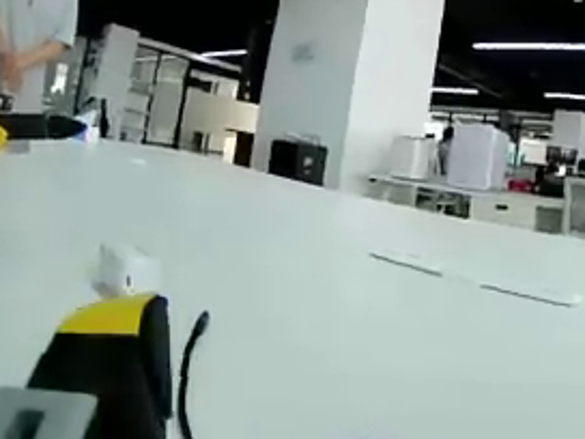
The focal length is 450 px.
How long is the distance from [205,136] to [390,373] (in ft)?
18.744

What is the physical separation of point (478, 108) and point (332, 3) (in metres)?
2.699

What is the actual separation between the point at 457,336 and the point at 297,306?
14.0 centimetres

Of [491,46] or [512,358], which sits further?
[491,46]

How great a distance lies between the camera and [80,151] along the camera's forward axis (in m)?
1.280

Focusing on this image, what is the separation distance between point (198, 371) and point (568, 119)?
5723 millimetres

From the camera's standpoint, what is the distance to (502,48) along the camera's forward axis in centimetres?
452.7

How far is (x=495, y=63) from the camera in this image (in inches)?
186.39

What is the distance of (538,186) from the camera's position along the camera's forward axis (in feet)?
9.630

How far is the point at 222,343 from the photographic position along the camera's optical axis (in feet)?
1.025

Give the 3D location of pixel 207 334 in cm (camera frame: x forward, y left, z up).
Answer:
(32.0, 6.4, -8.4)

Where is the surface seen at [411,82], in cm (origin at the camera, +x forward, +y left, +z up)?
(351.9, -97.1, 111.9)

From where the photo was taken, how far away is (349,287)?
485 mm

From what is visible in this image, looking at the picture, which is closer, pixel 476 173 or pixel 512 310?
pixel 512 310

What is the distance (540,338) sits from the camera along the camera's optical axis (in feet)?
1.153

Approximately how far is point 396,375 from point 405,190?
9.769ft

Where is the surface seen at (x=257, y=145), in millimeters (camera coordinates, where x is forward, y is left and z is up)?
(3821, 305, 611)

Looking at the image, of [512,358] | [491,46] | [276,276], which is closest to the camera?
[512,358]

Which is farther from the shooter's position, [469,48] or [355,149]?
[469,48]

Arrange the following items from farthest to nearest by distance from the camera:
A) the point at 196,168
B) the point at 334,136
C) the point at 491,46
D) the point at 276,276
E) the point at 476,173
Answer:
the point at 491,46
the point at 334,136
the point at 476,173
the point at 196,168
the point at 276,276

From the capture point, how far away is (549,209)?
226.4cm

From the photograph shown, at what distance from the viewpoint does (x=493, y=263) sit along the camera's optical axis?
2.165 ft

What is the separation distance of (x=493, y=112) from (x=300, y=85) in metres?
2.815
